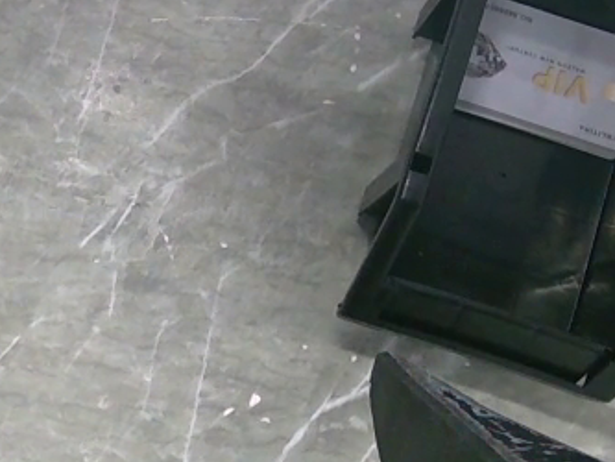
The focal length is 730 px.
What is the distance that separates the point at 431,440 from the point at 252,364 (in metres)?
0.20

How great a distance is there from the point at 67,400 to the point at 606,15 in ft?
0.97

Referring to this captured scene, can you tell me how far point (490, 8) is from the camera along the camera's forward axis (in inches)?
14.12

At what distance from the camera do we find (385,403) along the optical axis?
0.15 meters

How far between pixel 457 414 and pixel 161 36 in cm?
27.2

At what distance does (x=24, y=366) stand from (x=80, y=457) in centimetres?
4.8

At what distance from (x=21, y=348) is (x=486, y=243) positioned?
219 mm

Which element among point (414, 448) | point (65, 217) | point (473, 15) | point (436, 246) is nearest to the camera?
point (414, 448)

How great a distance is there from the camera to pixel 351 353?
334 millimetres

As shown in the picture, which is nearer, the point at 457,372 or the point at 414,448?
the point at 414,448

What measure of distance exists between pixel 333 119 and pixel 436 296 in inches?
4.07

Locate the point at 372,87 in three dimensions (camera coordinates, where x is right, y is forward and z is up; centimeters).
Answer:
(2.9, 35.6, 6.7)

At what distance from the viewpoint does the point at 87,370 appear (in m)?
0.31

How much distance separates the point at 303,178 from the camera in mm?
344

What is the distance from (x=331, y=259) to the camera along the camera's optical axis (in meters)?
0.34

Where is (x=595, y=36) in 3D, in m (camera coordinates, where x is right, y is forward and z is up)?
(0.131, 0.362, 0.089)

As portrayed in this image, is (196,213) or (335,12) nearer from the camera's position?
(196,213)

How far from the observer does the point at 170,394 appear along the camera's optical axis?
1.042ft

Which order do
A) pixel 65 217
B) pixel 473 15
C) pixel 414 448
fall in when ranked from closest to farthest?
pixel 414 448
pixel 473 15
pixel 65 217

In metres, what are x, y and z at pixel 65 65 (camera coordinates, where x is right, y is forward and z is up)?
(-0.114, 0.335, 0.078)

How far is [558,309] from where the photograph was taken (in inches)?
13.75

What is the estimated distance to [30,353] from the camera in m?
0.31

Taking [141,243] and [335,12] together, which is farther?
[335,12]
